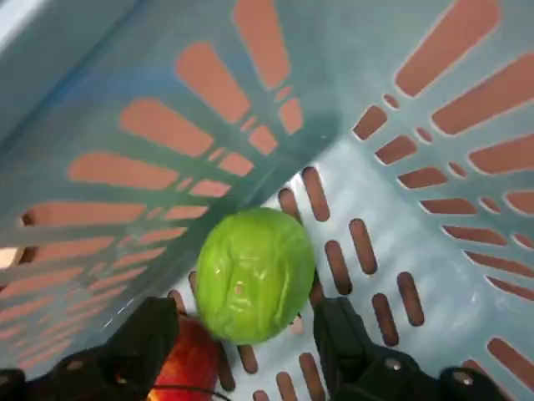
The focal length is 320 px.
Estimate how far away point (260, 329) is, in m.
0.158
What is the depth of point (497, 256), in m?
0.157
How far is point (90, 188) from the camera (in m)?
0.093
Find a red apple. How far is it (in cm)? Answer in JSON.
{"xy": [188, 363], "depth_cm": 18.4}
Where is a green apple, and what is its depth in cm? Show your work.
Location: (253, 276)
Edges: (251, 344), (258, 207)
Span in the image = √((258 − 251)² + (344 − 207)²) = 137 px
Actual span ≈ 7.1 cm
Depth = focal length × actual span ÷ span in the image = 320 × 7.1 ÷ 137 = 16.6 cm
